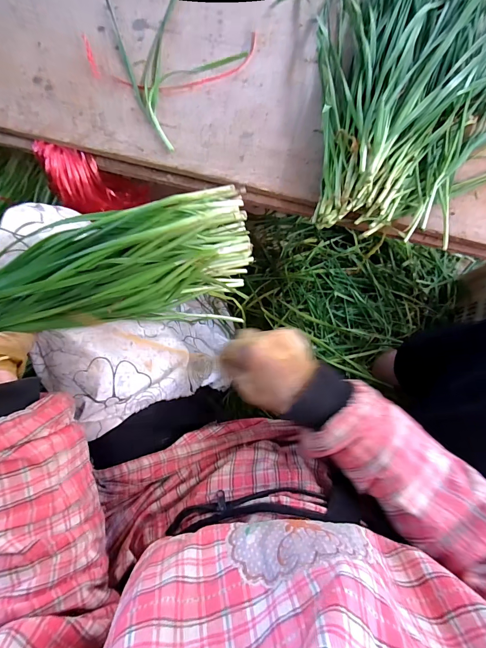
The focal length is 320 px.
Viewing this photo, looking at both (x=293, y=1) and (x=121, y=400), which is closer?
(x=121, y=400)

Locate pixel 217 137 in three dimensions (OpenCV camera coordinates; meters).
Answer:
(-0.033, -0.248, 0.424)

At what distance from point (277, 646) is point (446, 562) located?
0.581 feet

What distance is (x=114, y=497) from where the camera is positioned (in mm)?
349

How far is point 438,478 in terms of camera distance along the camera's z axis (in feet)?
0.897

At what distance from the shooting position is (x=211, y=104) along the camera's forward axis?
43.1 cm

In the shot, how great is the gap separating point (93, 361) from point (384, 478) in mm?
297

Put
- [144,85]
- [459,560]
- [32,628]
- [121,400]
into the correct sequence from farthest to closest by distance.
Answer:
[144,85]
[121,400]
[459,560]
[32,628]

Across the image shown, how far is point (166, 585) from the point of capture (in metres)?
0.203

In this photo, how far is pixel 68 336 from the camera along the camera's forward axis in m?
0.324

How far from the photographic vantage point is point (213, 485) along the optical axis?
0.319m

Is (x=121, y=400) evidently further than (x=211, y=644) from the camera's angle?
Yes

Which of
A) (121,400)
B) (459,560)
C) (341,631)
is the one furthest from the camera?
(121,400)

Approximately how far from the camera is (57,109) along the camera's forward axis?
1.444 ft

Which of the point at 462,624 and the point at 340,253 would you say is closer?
the point at 462,624

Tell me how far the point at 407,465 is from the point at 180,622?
0.203m

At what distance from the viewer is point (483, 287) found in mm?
616

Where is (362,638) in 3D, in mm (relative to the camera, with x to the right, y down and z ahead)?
(59, 154, 156)

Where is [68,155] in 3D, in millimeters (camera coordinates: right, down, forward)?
(-239, -231, 436)

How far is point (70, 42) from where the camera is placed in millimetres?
455

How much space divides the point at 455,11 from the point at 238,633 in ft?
2.110

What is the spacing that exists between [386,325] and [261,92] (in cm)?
46.0

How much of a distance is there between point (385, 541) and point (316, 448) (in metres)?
0.087
